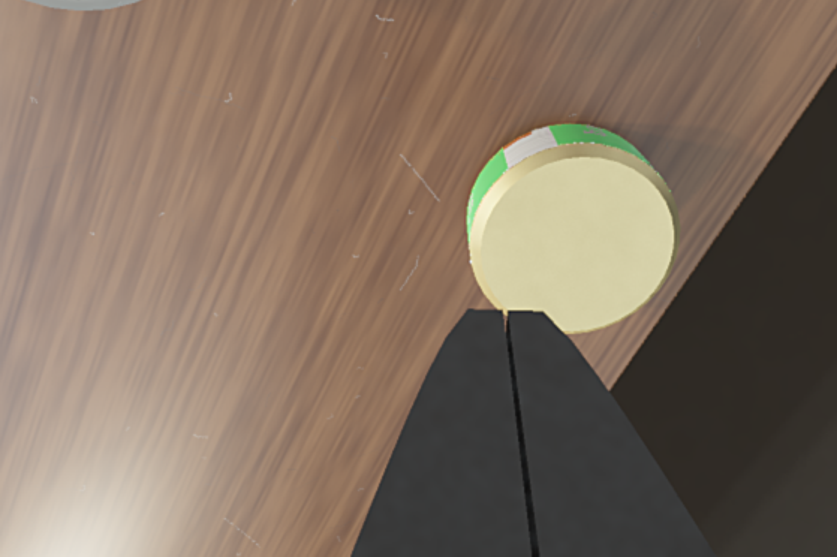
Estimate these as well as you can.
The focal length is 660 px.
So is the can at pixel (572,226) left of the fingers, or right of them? Should be right.
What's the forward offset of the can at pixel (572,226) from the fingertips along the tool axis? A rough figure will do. I'd say 11 centimetres.
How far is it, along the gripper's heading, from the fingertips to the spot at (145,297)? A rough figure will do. 13 centimetres more.
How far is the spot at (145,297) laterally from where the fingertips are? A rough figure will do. Close to 15 centimetres to the left.
